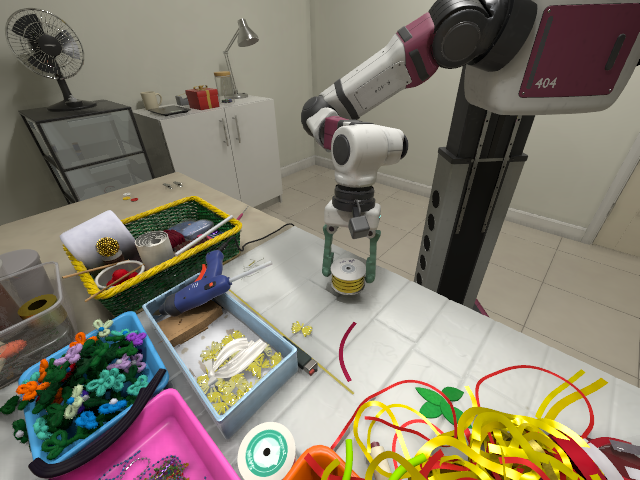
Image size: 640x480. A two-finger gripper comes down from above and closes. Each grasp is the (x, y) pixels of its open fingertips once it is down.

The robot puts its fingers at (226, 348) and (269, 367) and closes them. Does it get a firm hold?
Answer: Yes

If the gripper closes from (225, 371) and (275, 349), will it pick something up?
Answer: No

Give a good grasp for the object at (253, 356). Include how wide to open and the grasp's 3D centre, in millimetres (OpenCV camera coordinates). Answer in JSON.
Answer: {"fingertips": [[215, 354], [257, 384]], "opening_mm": 87, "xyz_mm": [-121, 184, 438]}

